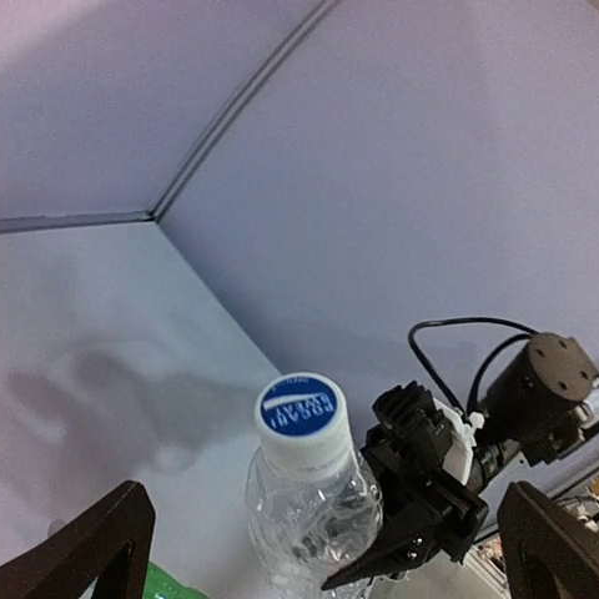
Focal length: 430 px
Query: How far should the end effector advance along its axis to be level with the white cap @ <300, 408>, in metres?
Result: Along the gripper's pointing direction, the white cap @ <300, 408> lies ahead of the fingertips by 0.040 metres.
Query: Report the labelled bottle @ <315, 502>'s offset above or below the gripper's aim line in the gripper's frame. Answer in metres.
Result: The gripper's vertical error to the labelled bottle @ <315, 502>, expressed in its own frame, is 0.039 metres down.
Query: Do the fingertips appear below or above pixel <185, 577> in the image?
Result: In the image, the fingertips are above pixel <185, 577>.
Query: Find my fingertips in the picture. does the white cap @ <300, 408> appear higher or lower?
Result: The white cap @ <300, 408> is higher in the picture.
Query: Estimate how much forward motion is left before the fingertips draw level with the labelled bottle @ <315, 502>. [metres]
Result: The gripper's remaining advance to be level with the labelled bottle @ <315, 502> is 0.033 metres.
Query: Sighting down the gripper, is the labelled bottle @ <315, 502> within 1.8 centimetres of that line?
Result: no
